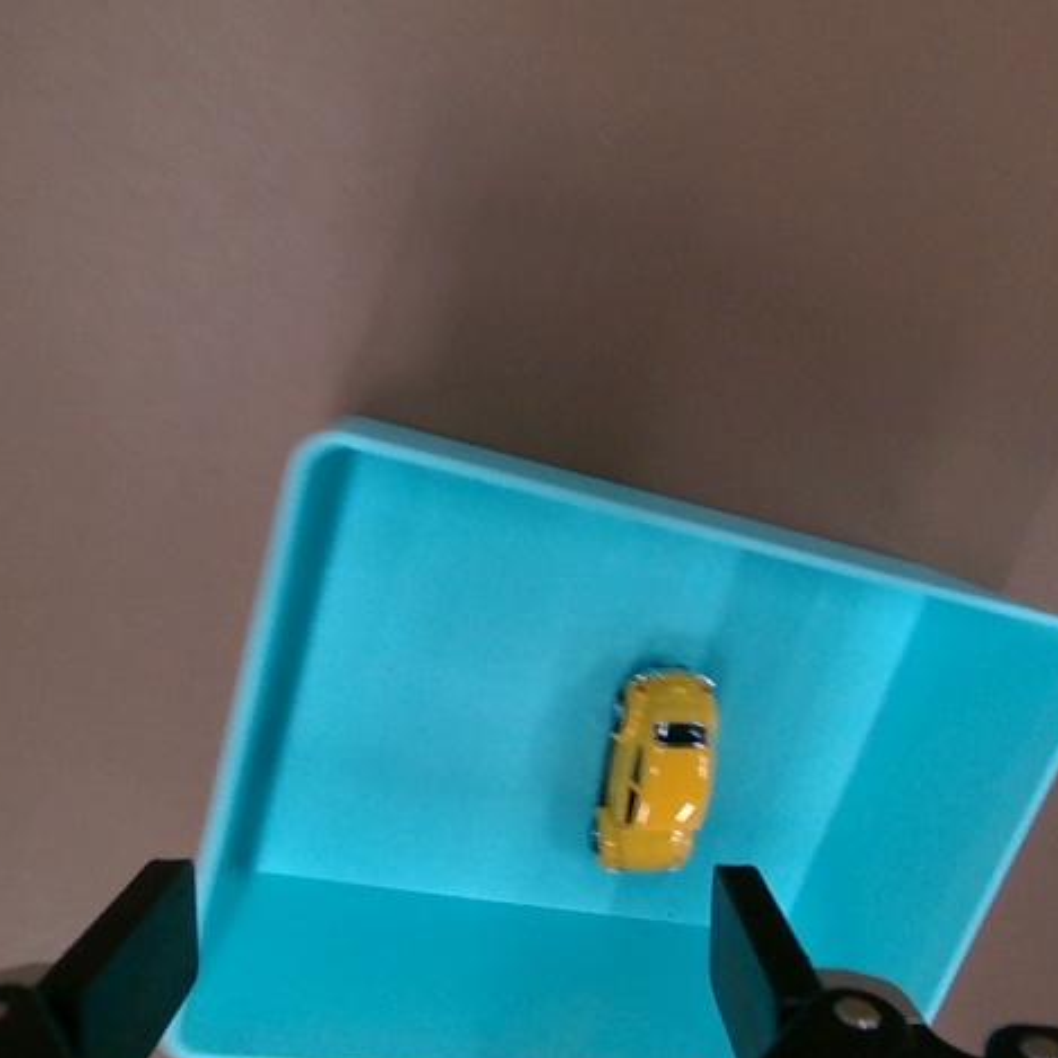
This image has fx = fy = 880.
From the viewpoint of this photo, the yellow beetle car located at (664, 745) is 39.1 cm away.
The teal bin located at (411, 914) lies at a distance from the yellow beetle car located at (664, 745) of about 14.6 cm.
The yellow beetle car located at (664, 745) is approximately 4.7 cm in width.
